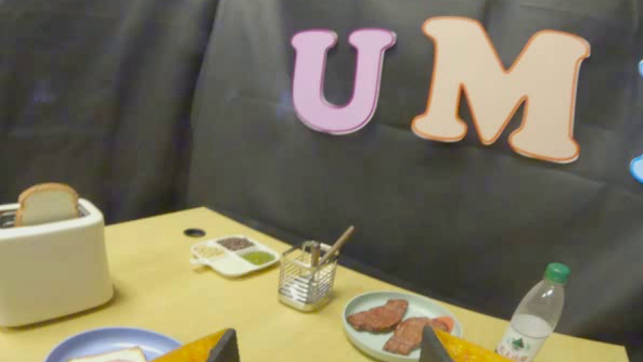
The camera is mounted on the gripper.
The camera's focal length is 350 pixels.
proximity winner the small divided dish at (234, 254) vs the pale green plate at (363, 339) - the pale green plate
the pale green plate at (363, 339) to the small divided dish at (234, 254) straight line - 34.9 centimetres
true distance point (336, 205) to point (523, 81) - 53.2 centimetres
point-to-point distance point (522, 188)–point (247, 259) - 58.3 centimetres
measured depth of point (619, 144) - 51.0 centimetres
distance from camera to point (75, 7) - 66.8 centimetres
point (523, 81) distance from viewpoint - 60.0 centimetres
